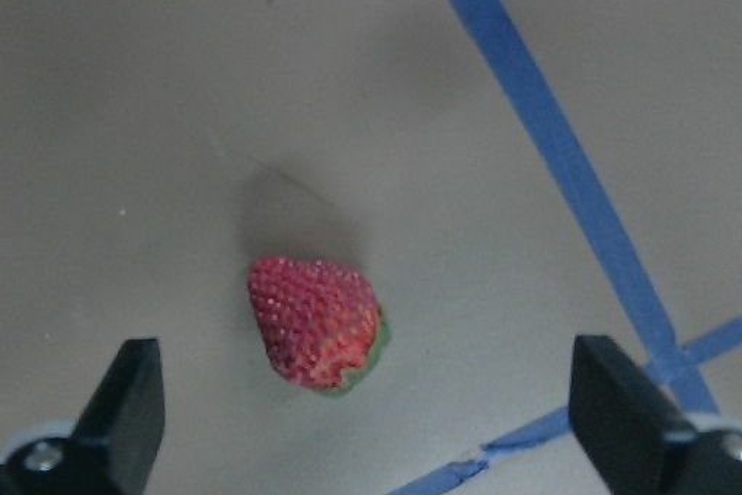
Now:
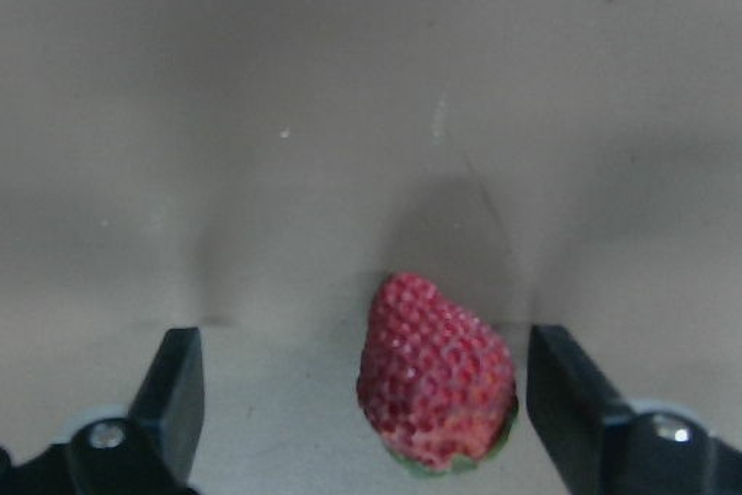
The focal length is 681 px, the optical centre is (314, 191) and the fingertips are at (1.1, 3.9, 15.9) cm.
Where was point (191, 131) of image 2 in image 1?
[59, 243]
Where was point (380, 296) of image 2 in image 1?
[249, 285]
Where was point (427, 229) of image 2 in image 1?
[260, 220]
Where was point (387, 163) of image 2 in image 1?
[203, 191]
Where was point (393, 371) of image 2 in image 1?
[272, 337]
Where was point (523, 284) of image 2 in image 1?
[353, 220]
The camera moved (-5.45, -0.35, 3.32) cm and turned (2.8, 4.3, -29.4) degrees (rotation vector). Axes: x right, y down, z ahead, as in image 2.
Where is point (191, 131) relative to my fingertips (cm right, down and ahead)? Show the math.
Same point in image 1: (59, 243)
Lens distortion: small
With the camera's turn undone = (59, 243) rotated by (-2.8, -4.3, 29.4) degrees = (0, 128)
Shift in x = 0 - 191 = -191 px
Pixels from centre = 0 - 314 = -314 px
Depth = (focal length * move right - pixels from centre * move ahead) / shift = (681 * (-5.45) - (-314) * 3.32) / (-191) = (-3711.45 - (-1042.48)) / (-191) = -2668.97 / (-191) = 14.0 cm
Right of the camera = (x - centre x) * depth / focal length = (191 - 314) * 14.0 / 681 = -2.5 cm
Down from the camera = (y - centre y) * depth / focal length = (131 - 191) * 14.0 / 681 = -1.2 cm
From the fingertips = (right, down, depth) - fingertips = (-2.5, -1.2, 14.0) - (1.1, 3.9, 15.9) = (-3.6, -5.1, -1.9) cm
If I closed now, would that point be between the fingertips? no
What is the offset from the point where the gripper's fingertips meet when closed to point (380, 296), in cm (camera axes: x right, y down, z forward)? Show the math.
Same point in image 1: (249, 285)
Lens distortion: small
With the camera's turn undone = (249, 285) rotated by (-2.8, -4.3, 29.4) degrees = (151, 261)
Shift in x = 151 - 380 = -229 px
Pixels from centre = 151 - 314 = -163 px
Depth = (focal length * move right - pixels from centre * move ahead) / shift = (681 * (-5.45) - (-163) * 3.32) / (-229) = (-3711.45 - (-541.16)) / (-229) = -3170.29 / (-229) = 13.8 cm
Right of the camera = (x - centre x) * depth / focal length = (380 - 314) * 13.8 / 681 = 1.3 cm
Down from the camera = (y - centre y) * depth / focal length = (296 - 191) * 13.8 / 681 = 2.1 cm
From the fingertips = (right, down, depth) - fingertips = (1.3, 2.1, 13.8) - (1.1, 3.9, 15.9) = (0.2, -1.8, -2.1) cm
If I closed now, would that point be between the fingertips? no
